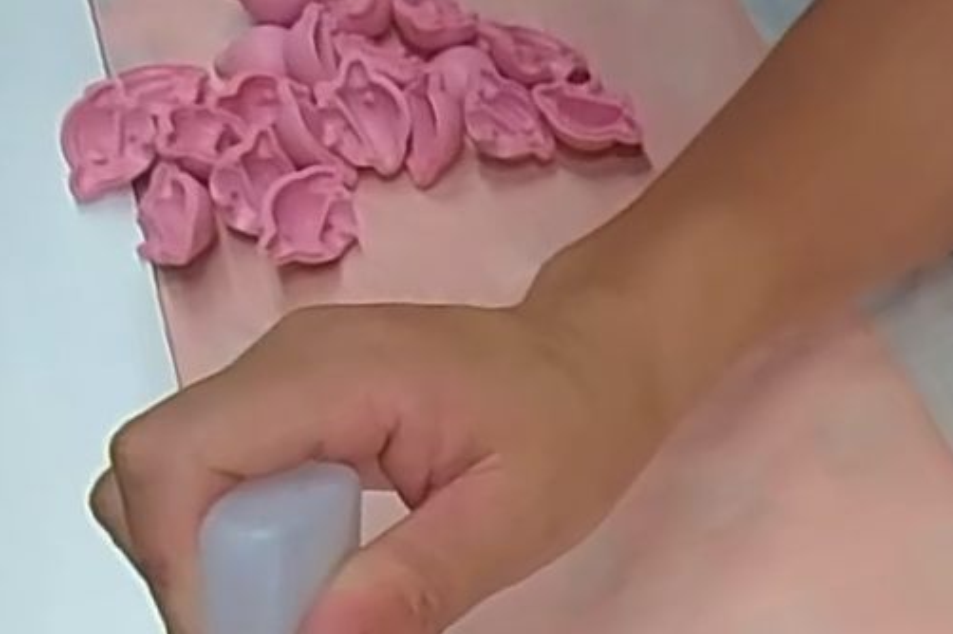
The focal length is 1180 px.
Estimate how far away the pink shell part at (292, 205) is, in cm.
37.8
